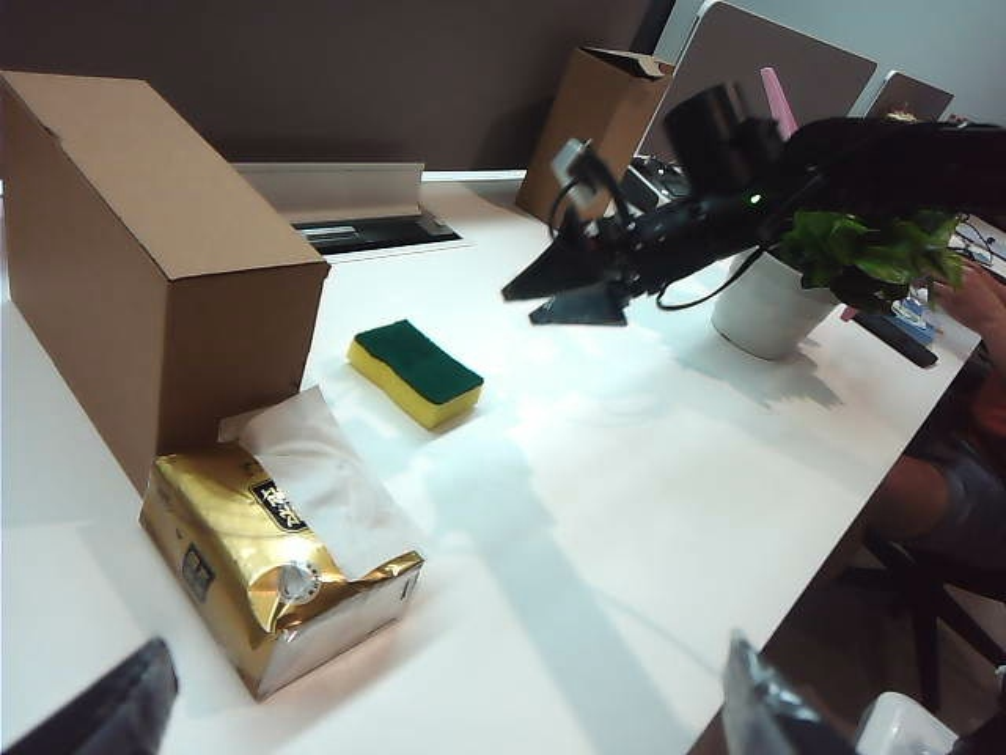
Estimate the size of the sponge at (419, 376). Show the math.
Real size: about 11.3 cm
Edge pixels: (362, 332), (464, 411)
Apparent size = sqrt((464 - 362)^2 + (411 - 332)^2) = 129 px
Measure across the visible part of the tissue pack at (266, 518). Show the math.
Real size: about 13.9 cm
Edge pixels: (220, 446), (349, 647)
Apparent size = sqrt((349 - 220)^2 + (647 - 446)^2) = 239 px
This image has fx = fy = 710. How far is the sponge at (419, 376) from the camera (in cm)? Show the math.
Depth = focal length * real size / apparent size = 710 * 11.3 / 129 = 62.2 cm
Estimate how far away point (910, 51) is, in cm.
302.6
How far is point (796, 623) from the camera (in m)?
1.74
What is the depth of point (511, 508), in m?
0.56
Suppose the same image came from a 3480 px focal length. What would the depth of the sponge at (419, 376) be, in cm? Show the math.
Depth = focal length * real size / apparent size = 3480 * 11.3 / 129 = 304.8 cm
